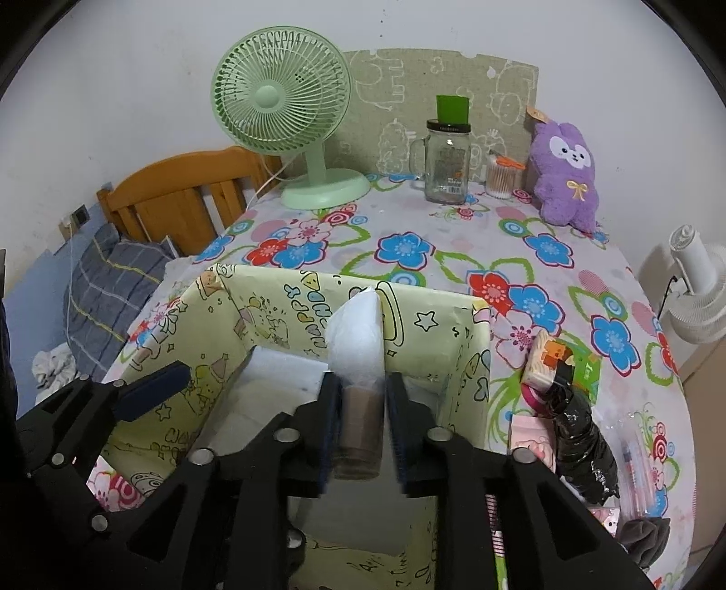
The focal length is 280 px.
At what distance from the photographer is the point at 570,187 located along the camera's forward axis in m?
0.338

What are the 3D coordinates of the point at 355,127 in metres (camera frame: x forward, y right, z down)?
(0.498, -0.011, -0.386)

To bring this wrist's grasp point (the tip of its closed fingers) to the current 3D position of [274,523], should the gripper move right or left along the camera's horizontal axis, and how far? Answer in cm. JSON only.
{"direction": "left", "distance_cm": 2.0}

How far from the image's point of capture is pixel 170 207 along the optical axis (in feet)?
2.364

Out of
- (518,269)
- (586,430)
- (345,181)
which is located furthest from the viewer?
(345,181)

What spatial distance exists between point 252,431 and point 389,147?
565 millimetres

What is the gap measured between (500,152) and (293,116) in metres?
0.409

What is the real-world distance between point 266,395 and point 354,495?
0.106 metres

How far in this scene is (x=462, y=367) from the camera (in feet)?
0.442

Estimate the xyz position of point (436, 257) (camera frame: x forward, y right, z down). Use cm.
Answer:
(33.4, 9.4, -6.7)

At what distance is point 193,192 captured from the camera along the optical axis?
2.187ft

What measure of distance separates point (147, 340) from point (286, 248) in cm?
26.0

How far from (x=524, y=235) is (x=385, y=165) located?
0.338 m

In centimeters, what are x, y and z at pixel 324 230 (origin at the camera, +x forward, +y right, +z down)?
(40.4, -5.4, -12.1)

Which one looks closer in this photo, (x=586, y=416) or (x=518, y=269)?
(x=586, y=416)

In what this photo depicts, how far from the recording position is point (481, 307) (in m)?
0.140

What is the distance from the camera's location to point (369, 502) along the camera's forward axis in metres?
0.149

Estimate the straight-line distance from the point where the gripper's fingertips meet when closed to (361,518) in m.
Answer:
0.095

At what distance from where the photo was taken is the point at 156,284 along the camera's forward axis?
688mm

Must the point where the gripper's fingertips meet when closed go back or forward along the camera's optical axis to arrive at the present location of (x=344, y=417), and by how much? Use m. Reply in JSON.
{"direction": "back", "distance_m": 0.021}

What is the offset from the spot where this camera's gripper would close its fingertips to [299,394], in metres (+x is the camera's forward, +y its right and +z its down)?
(0.081, -0.049, 0.029)

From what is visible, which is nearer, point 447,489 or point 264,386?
point 447,489

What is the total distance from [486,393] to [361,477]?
6.3 cm

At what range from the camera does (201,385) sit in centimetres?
18.4

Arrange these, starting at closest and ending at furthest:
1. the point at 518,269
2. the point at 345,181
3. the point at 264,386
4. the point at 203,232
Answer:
the point at 264,386 < the point at 518,269 < the point at 345,181 < the point at 203,232

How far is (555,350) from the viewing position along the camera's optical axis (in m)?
0.193

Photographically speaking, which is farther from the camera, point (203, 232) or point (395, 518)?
point (203, 232)
